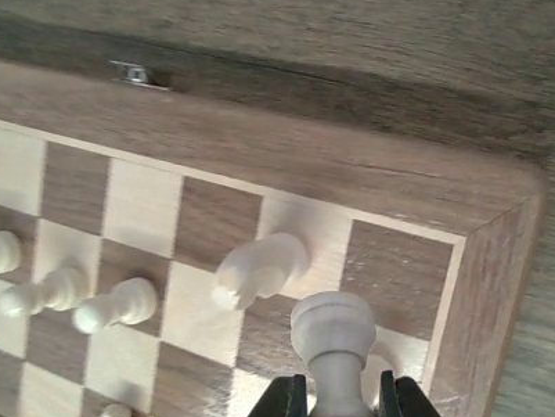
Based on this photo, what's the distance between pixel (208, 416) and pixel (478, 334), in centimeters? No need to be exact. I get 10 centimeters.
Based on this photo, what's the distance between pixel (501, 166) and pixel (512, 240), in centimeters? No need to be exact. I get 2 centimeters.
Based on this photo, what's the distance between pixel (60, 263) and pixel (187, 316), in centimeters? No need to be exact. I get 6 centimeters.
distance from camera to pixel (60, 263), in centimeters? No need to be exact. Somewhere near 21 centimeters.
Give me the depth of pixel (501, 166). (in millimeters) 143 millimeters from the camera.
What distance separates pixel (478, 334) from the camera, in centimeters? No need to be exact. Roughly 15 centimeters.
